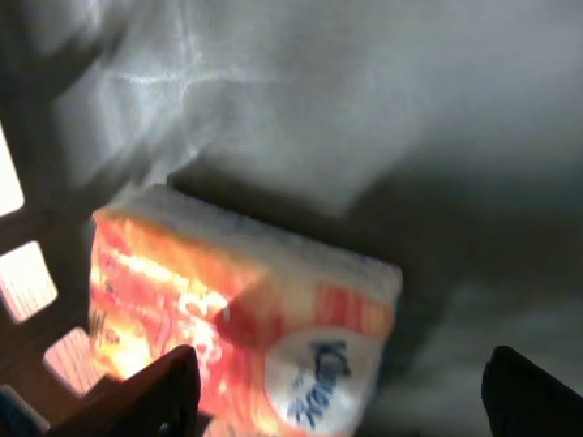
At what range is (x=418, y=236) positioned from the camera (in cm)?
10.8

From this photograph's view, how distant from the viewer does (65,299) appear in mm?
132

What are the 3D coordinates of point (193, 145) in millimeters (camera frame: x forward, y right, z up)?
(118, -26, 20)

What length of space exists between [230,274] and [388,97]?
0.06 meters

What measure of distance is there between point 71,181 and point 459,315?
4.58 inches

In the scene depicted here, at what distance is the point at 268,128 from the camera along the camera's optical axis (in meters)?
0.11

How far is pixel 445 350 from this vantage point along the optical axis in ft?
0.39

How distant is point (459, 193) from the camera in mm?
100

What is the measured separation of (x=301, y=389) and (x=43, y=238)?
8.3cm

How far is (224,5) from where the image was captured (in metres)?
0.10

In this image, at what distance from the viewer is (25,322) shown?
0.400 feet

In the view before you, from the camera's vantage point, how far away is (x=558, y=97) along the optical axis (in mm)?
86

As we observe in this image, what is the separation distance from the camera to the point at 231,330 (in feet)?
0.33

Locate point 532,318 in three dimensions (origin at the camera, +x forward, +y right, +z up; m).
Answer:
(0.106, 0.065, -0.027)

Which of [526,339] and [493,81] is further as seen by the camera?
[526,339]

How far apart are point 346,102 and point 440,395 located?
9.0cm

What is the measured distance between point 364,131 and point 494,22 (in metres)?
0.04

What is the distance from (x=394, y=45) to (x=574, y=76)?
0.04m

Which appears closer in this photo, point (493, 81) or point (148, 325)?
point (493, 81)

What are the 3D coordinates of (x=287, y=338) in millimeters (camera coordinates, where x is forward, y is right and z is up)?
(97, -1, -27)
